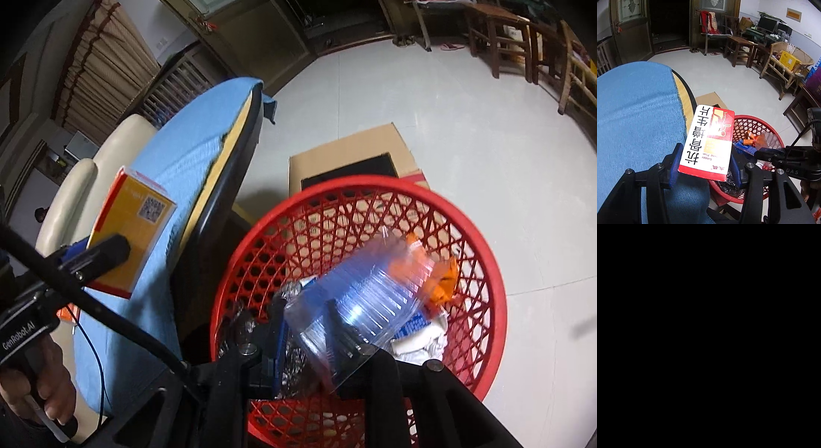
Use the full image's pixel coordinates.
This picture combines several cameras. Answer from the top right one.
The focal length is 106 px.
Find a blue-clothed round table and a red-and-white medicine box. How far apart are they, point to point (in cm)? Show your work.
Blue-clothed round table: pixel (626, 120), depth ≈ 21.0 cm
Red-and-white medicine box: pixel (707, 143), depth ≈ 10.2 cm
Gap in the image plane ≈ 19.3 cm
Depth gap = 21.0 − 10.2 = 10.8 cm
Total distance = √(gap in the image plane² + depth gap²) = √(19.3² + 10.8²) = 22.1 cm
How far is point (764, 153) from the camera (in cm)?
16.9
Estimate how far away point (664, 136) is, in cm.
19.4
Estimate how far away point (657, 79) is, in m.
0.305
